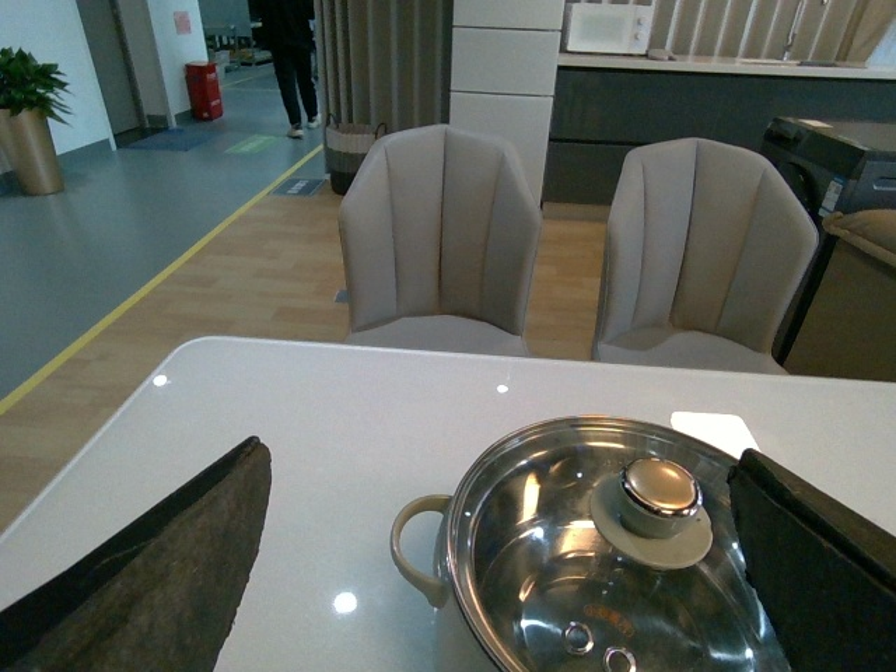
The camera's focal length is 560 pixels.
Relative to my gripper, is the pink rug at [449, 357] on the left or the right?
No pink rug in view, so I can't say.

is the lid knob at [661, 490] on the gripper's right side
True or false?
True.

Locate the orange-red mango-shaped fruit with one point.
I don't see any orange-red mango-shaped fruit in this image.

